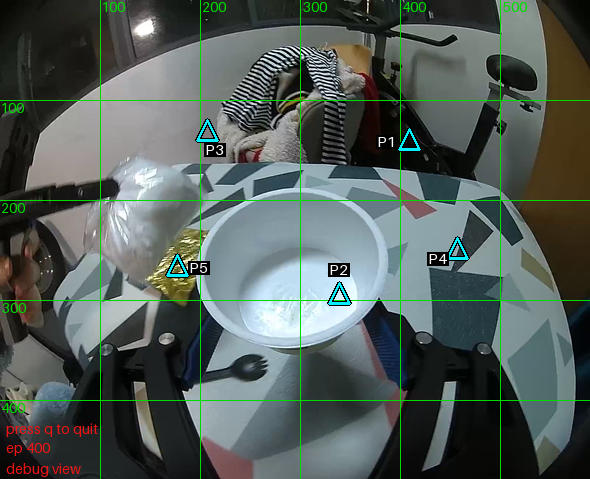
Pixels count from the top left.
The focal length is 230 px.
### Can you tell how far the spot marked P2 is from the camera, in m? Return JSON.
{"value_m": 0.113}

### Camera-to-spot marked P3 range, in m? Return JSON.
{"value_m": 0.999}

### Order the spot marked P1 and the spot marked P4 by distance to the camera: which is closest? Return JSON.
{"value": "spot marked P4"}

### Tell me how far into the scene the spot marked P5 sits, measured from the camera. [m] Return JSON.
{"value_m": 0.282}

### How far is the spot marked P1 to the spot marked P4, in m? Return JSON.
{"value_m": 0.837}

